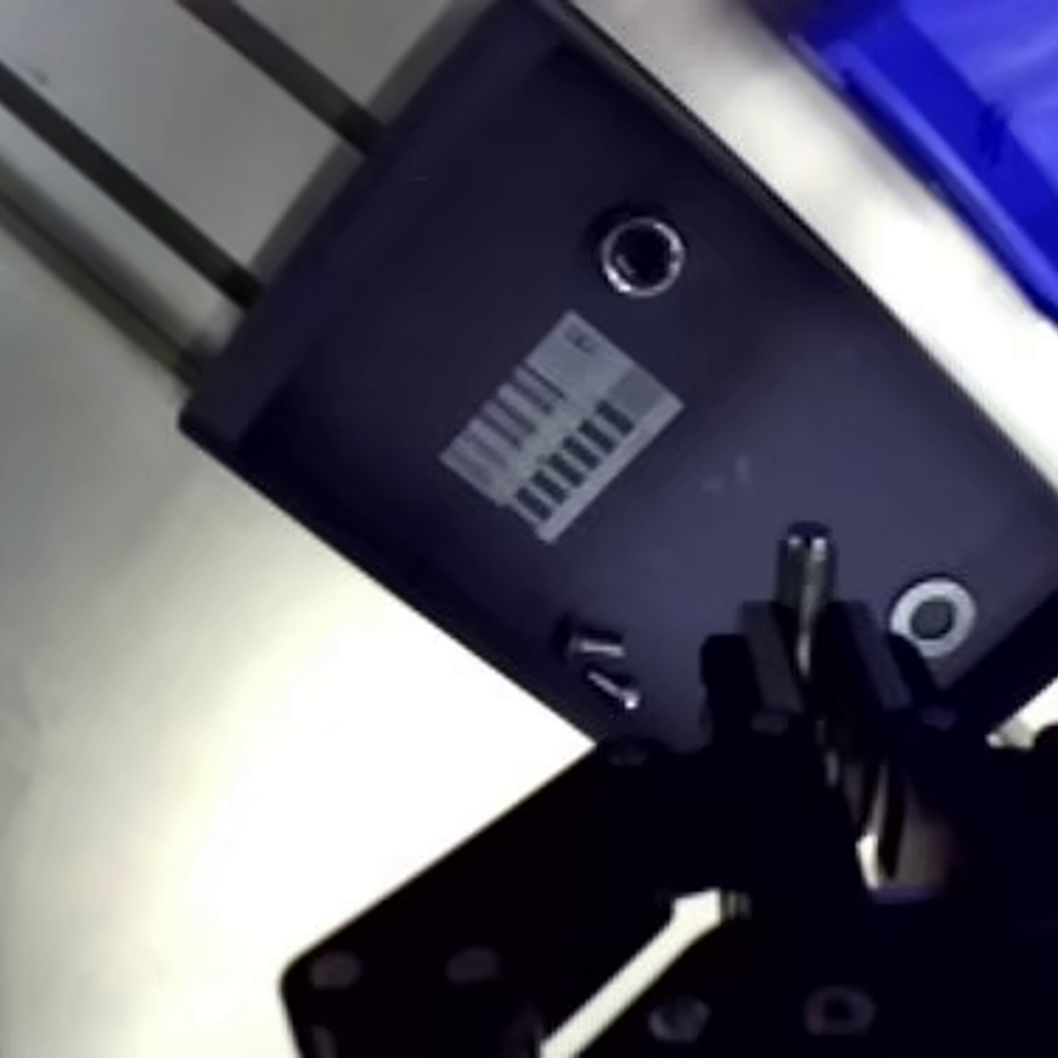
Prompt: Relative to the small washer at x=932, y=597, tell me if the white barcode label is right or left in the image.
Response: left

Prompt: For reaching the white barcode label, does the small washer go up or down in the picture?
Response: up

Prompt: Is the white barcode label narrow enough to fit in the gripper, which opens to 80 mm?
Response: Yes

